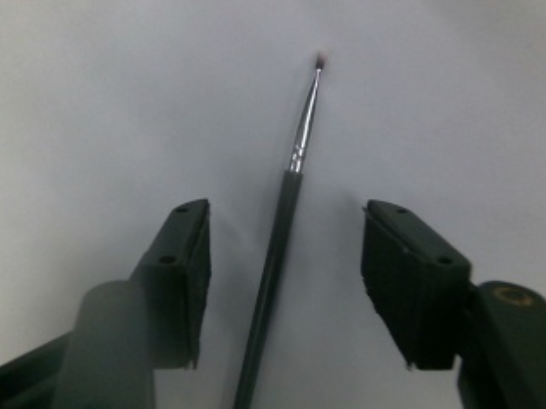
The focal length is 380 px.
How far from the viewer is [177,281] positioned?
0.217 ft

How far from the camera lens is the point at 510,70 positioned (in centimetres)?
11.2

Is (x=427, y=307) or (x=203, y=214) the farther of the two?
(x=203, y=214)

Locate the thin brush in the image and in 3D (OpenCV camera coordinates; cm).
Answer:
[274,259], at (0.0, 1.7, 12.0)

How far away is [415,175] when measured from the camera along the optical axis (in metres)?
0.12

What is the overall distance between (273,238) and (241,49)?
5.8 centimetres

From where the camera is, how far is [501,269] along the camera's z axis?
123 mm

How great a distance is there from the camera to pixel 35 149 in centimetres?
11.6

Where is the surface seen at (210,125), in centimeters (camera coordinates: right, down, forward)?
(-1.9, -2.4, 11.5)

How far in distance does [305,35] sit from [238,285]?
80 millimetres

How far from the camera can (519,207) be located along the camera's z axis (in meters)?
0.12

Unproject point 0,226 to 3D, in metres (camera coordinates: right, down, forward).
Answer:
(-0.091, 0.007, 0.121)

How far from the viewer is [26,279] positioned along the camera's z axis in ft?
0.41

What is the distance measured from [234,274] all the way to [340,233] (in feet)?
0.12

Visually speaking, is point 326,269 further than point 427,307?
Yes

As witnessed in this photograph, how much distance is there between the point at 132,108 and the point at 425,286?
95 mm

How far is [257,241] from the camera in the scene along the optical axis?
0.399ft

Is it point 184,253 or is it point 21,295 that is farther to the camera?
point 21,295
